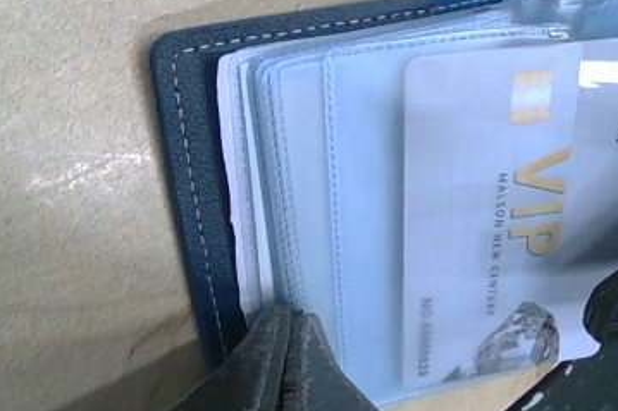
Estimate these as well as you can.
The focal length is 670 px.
Looking at this photo directly, which side of the picture is the card near (524, 138) on, left or right? Right
Which side of the frame should the arm head for if it wants to avoid the card near (524, 138): right or left? Left
